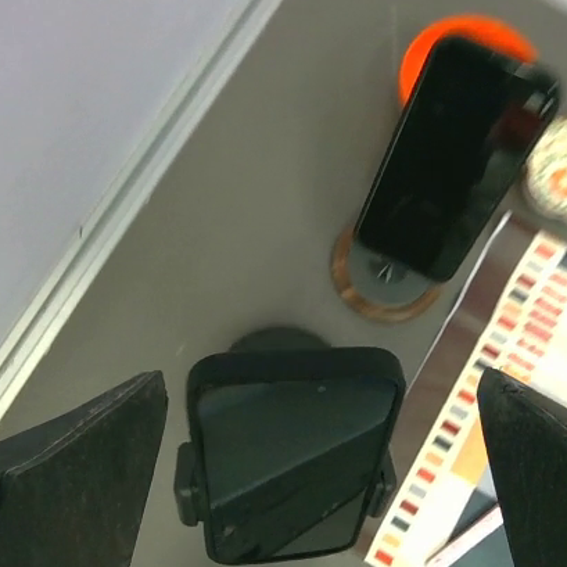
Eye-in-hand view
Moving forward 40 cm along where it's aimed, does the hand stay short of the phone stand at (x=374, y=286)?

no

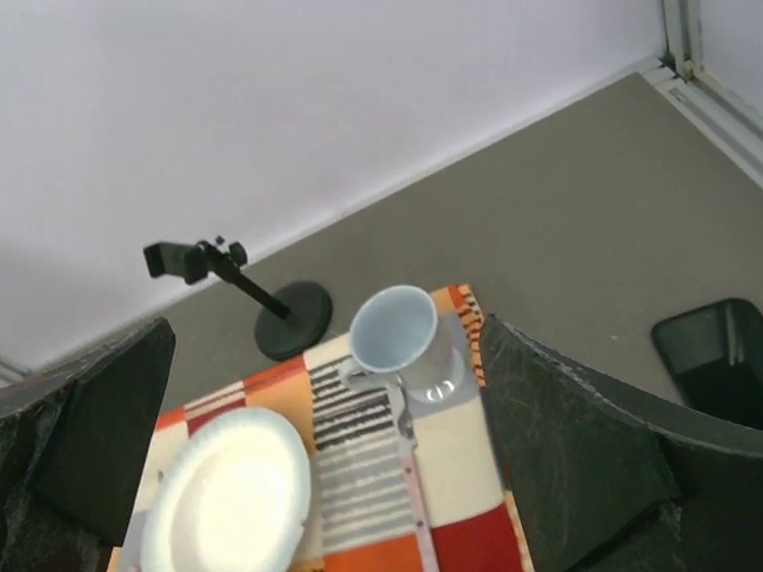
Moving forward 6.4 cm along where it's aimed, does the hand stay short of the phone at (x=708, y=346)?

yes

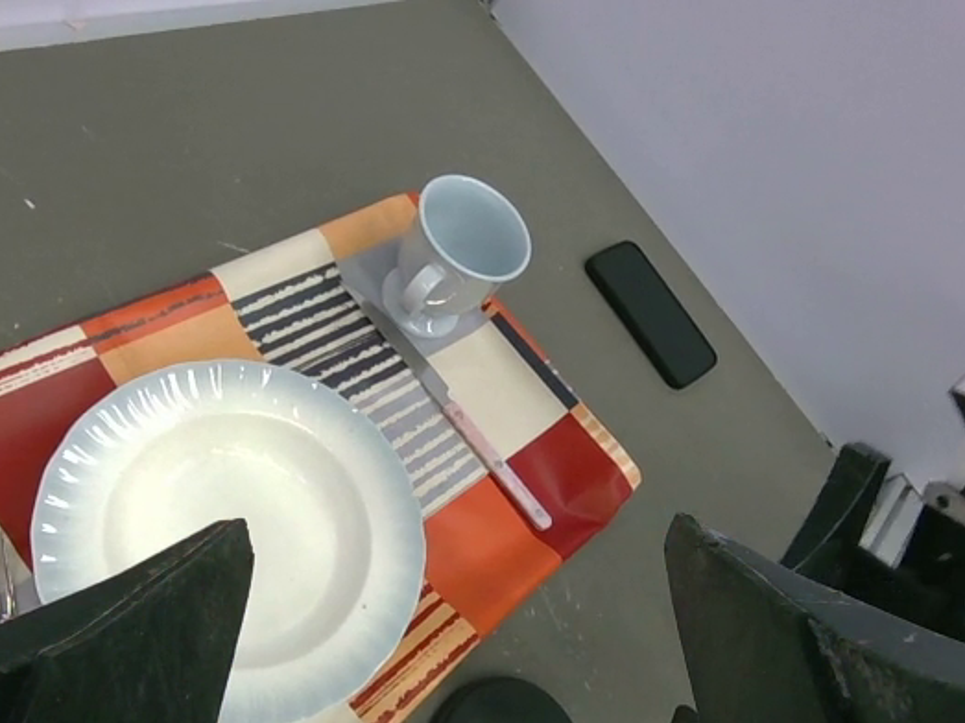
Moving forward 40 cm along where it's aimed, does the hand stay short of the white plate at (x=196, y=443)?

no

